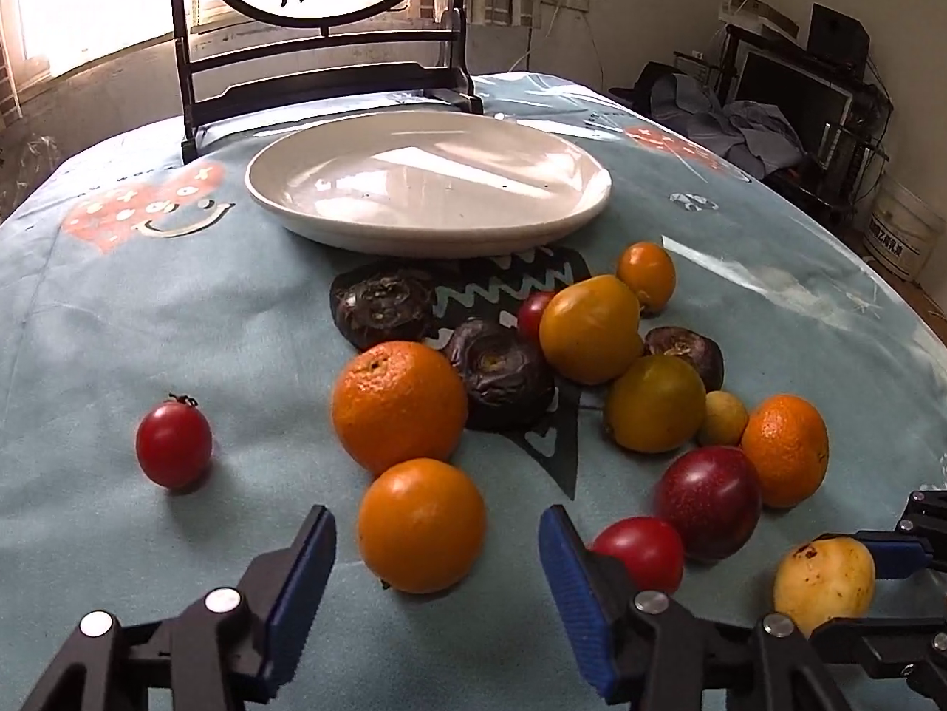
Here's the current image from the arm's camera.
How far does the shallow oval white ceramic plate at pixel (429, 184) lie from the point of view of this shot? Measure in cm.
31.0 centimeters

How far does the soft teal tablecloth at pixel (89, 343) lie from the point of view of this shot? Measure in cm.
19.4 centimeters

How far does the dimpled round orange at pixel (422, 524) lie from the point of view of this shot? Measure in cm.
11.6 centimeters

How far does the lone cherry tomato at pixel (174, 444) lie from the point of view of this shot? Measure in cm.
14.0 centimeters

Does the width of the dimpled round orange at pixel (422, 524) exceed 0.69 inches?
yes

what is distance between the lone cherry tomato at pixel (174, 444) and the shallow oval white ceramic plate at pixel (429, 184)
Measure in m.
0.258 meters

